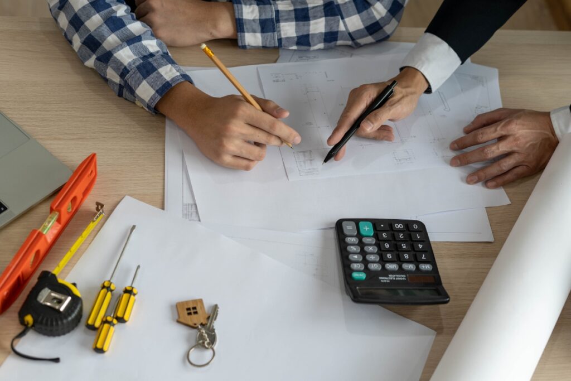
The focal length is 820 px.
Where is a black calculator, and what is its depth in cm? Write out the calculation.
Location: (388, 261)
Edges: (335, 230), (449, 298)
Span in the image = sqrt((449 - 335)^2 + (298 - 230)^2) = 133 px
True span ≈ 15.4 cm
Distance from the camera = focal length * true span / span in the image = 820 * 15.4 / 133 = 94.9 cm
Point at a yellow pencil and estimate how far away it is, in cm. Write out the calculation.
Location: (233, 81)
Edges: (201, 44), (291, 148)
Span in the image = sqrt((291 - 201)^2 + (148 - 44)^2) = 138 px
True span ≈ 16.9 cm
Distance from the camera = focal length * true span / span in the image = 820 * 16.9 / 138 = 100.4 cm
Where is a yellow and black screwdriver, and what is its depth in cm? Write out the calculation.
Location: (104, 294)
Edges: (91, 329), (133, 225)
Span in the image = sqrt((133 - 91)^2 + (329 - 225)^2) = 112 px
True span ≈ 12.0 cm
Distance from the camera = focal length * true span / span in the image = 820 * 12.0 / 112 = 87.9 cm
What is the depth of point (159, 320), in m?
0.89
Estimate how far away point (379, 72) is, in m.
1.18
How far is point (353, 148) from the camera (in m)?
1.08
